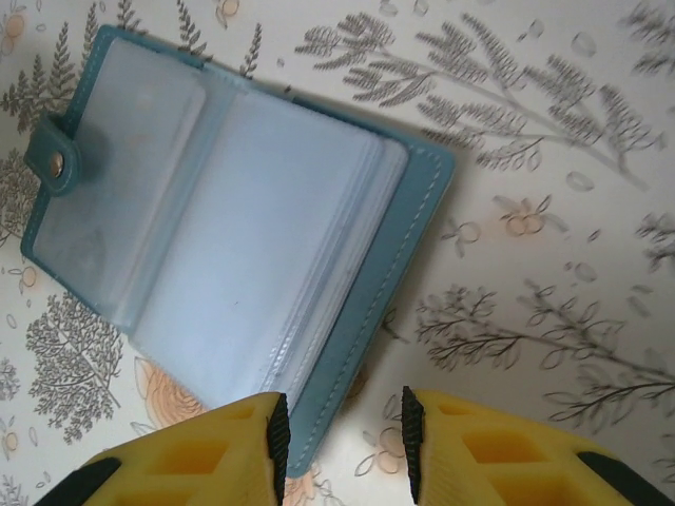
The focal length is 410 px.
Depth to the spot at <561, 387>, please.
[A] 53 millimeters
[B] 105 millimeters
B
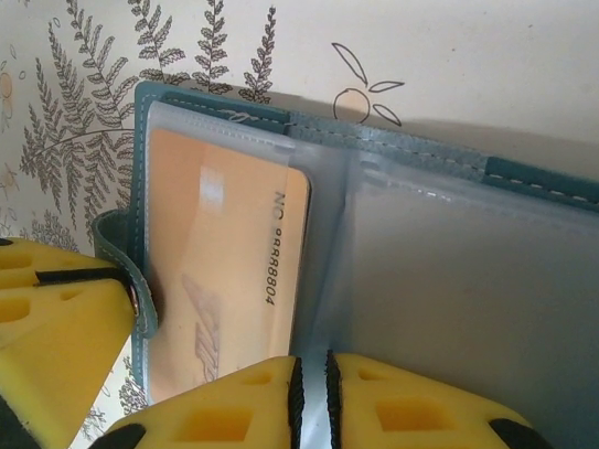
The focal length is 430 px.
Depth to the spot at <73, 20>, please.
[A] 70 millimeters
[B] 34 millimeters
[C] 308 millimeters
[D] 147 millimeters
D
